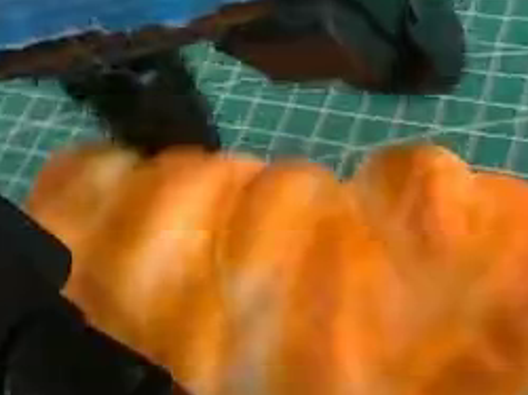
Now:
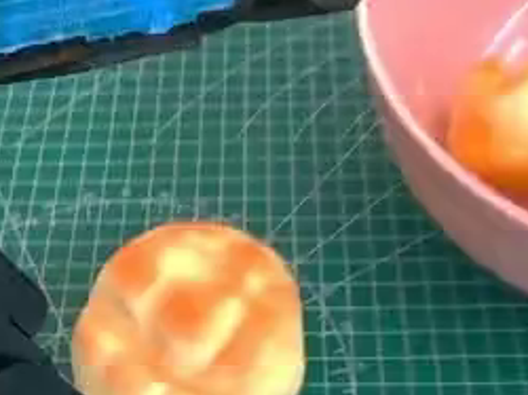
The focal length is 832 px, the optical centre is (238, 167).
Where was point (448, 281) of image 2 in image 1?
out of view
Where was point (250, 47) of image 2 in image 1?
hidden
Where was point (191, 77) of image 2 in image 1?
hidden
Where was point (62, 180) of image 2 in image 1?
out of view
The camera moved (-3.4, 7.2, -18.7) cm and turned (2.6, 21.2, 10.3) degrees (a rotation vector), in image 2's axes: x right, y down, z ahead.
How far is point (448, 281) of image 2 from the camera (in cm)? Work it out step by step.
In image 1: out of view, so can't triangulate
Depth by eye ~ 30.5 cm
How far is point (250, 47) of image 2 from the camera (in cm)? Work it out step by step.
In image 1: hidden, so can't triangulate
Depth by eye ~ 37.9 cm
